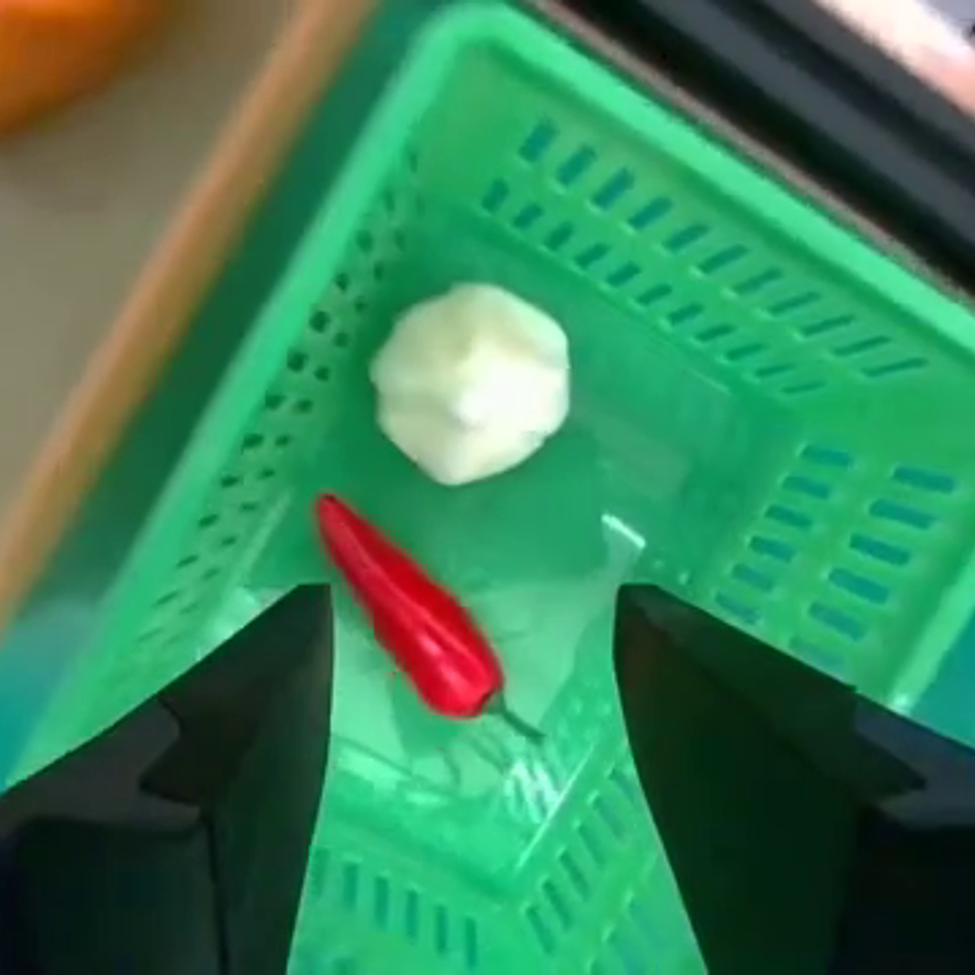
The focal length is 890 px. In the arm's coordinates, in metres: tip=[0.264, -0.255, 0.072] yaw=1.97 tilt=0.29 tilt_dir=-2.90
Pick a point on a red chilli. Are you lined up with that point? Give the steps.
Red chilli: at (415, 624)
Spot straight below the gripper: (446, 546)
Offset right in the picture ≈ -0.008 m
Offset up in the picture ≈ -0.013 m
Picture right, in the arm's axes = (cos(yaw), sin(yaw)) = (cos(1.97), sin(1.97)) = (-0.389, 0.921)
Picture up, in the arm's axes = (-sin(yaw), cos(yaw)) = (-0.921, -0.389)
Move = offset right · picture right + offset up · picture up = -0.008 · (-0.389, 0.921) + (-0.013) · (-0.921, -0.389) = (0.015, -0.002) m
Target = tip + move = (0.264, -0.255) + (0.015, -0.002) = (0.279, -0.257) m
Distance to move = √(0.015² + (-0.002)²) = 0.015 m
Lined up (within 0.02 m)? 0.015 < 0.02, so yes
